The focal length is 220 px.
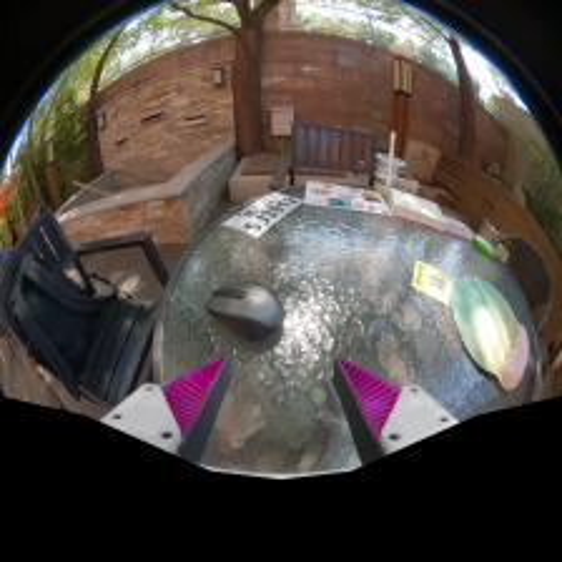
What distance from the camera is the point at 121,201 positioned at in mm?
1320

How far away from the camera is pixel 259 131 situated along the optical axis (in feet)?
8.636

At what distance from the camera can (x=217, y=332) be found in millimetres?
242

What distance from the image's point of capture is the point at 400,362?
0.210 meters

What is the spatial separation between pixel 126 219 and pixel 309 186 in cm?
165.9

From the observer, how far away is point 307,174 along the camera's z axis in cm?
207.5

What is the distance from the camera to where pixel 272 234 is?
1.251 feet

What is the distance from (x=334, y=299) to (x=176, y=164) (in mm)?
3533

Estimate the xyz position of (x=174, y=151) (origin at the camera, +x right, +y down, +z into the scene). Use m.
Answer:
(-1.643, -1.971, 2.636)

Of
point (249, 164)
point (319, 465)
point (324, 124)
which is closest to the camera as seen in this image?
point (319, 465)

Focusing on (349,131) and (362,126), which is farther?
(362,126)

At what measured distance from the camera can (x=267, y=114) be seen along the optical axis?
2.508m

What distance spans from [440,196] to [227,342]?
3583mm

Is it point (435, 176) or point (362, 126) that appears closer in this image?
point (362, 126)

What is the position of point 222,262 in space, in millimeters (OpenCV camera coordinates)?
(-91, -28, 329)

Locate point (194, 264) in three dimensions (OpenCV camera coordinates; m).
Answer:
(-0.137, -0.025, 0.326)

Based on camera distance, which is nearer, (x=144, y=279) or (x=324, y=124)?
(x=144, y=279)

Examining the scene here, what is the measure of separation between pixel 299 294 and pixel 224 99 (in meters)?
3.191

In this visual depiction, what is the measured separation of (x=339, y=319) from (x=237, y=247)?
20.3cm

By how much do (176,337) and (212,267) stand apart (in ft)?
0.414

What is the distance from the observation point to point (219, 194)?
2.172 metres

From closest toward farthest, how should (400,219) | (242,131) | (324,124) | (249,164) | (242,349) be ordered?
(242,349) < (400,219) < (249,164) < (242,131) < (324,124)

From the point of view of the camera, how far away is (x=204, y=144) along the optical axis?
2611mm
